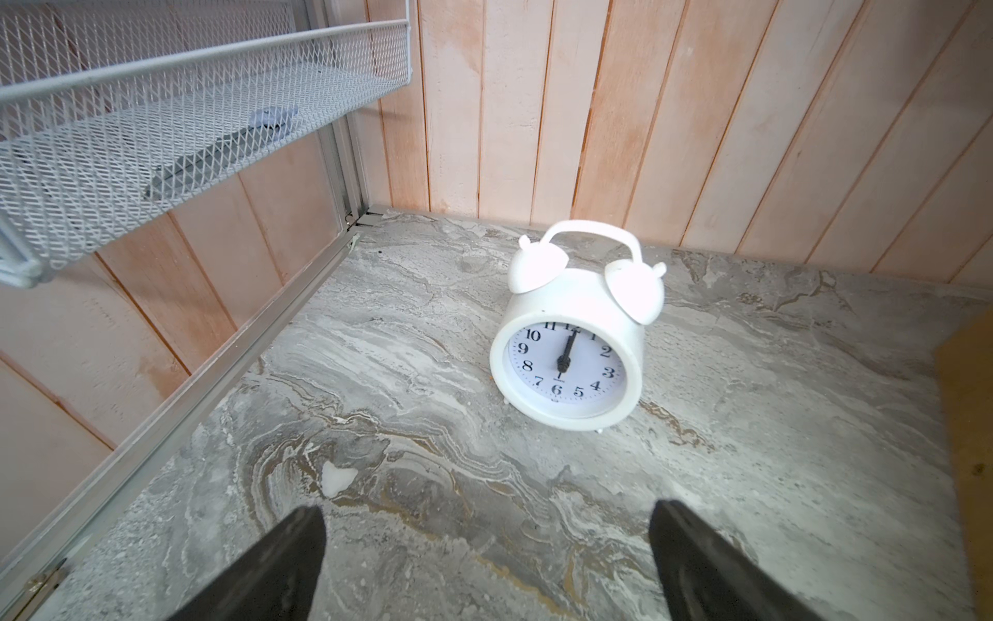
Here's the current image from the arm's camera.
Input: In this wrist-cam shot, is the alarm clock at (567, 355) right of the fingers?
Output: yes
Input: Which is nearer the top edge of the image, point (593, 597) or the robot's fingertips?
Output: the robot's fingertips
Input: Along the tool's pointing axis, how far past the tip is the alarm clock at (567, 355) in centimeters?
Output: 10.1
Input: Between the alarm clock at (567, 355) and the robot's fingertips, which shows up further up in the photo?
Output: the alarm clock at (567, 355)
